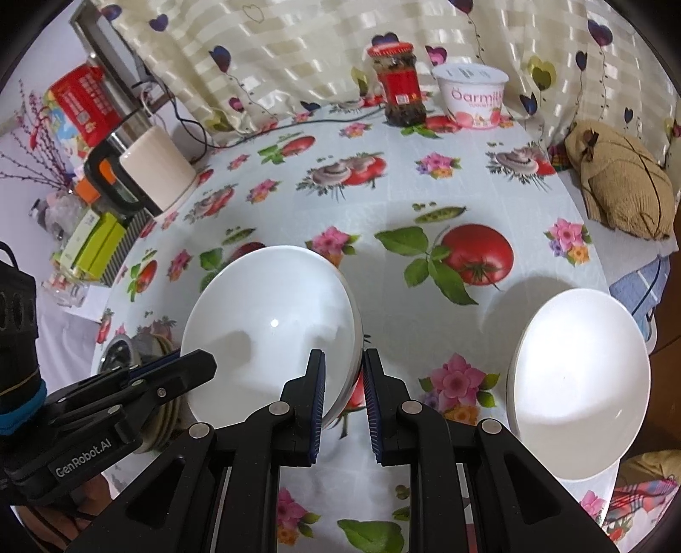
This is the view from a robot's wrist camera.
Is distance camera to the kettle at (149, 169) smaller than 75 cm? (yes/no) yes
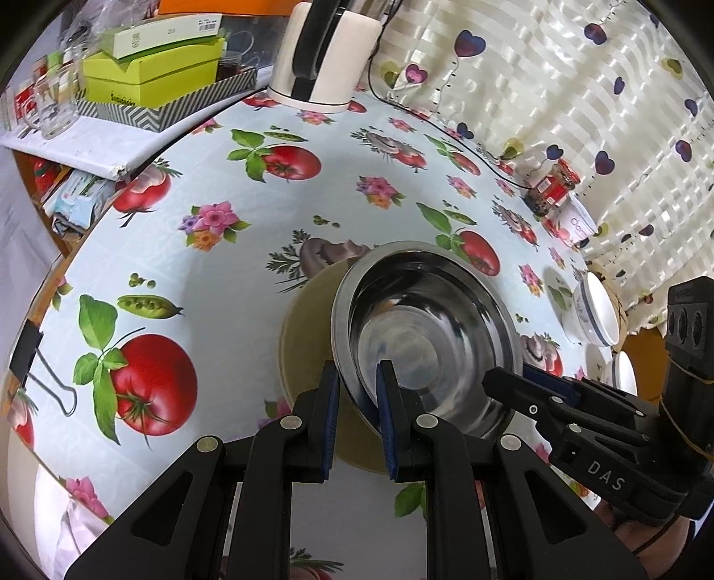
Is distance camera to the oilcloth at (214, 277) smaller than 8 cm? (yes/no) no
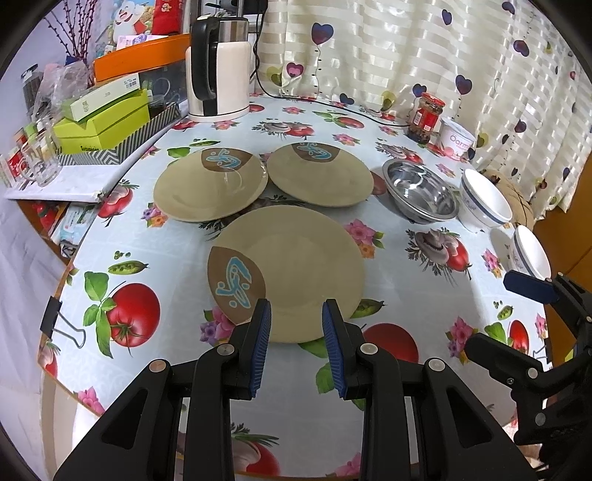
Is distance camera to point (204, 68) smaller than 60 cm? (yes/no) yes
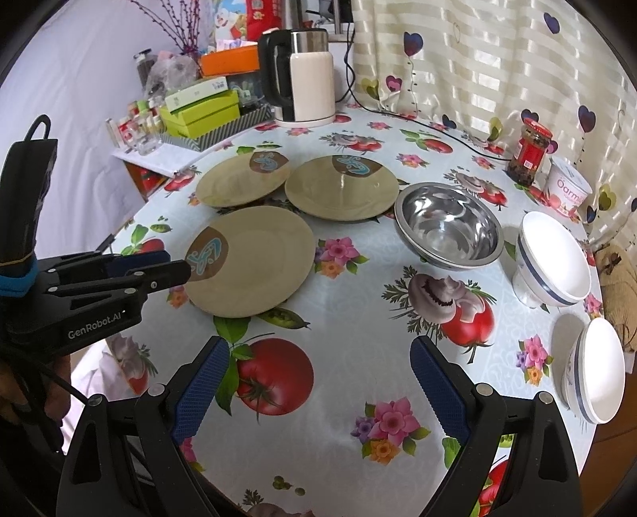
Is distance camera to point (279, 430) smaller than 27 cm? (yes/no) yes
